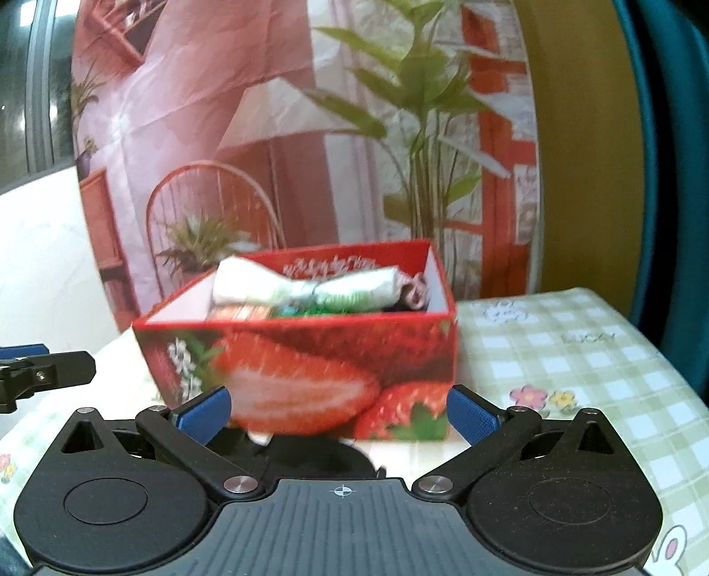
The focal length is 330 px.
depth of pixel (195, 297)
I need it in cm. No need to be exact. About 39 centimetres.
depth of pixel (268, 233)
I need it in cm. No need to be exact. About 64 centimetres.
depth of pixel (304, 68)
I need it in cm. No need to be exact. About 48 centimetres.
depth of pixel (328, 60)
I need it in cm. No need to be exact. About 47 centimetres.
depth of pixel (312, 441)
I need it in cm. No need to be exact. About 28 centimetres.
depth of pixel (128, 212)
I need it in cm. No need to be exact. About 73 centimetres.
